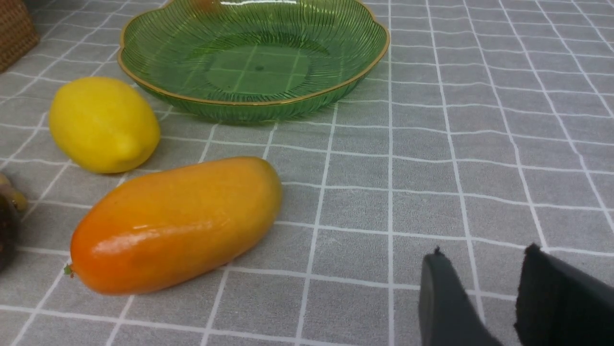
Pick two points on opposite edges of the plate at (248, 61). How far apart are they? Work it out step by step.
Actual span ≈ 21.6 cm
Opposite edges: (118, 61), (378, 61)
Apparent span = 378 - 118 = 260 px
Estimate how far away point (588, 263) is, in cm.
26.7
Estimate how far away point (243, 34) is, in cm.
47.8
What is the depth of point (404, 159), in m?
0.335
